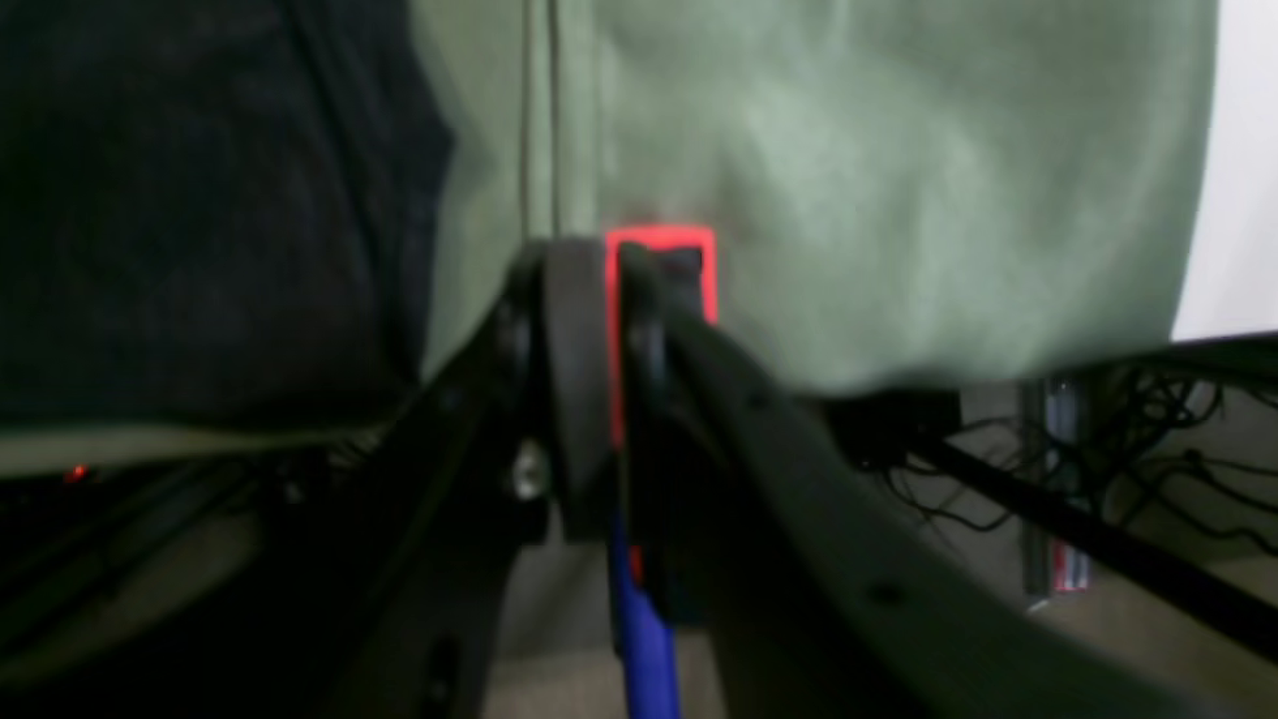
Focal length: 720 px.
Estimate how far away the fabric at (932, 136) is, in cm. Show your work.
Real size ≈ 20.1 cm
Opposite edges: (462, 136), (1205, 136)
Apparent size = 1205 - 462 = 743 px
Depth = focal length * real size / apparent size = 720 * 20.1 / 743 = 19.5 cm
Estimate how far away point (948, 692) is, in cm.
4.8
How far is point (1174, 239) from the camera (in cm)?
19.7
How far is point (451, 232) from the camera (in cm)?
18.2
